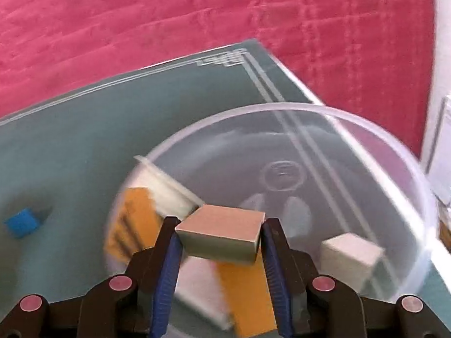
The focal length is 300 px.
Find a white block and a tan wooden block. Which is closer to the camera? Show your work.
White block: pixel (348, 258), depth ≈ 14.3 cm
Tan wooden block: pixel (225, 234), depth ≈ 11.0 cm
Comparison: 11.0 < 14.3
Closer to the camera: tan wooden block
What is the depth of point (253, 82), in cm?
40.7
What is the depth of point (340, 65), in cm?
60.8
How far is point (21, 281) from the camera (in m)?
0.203
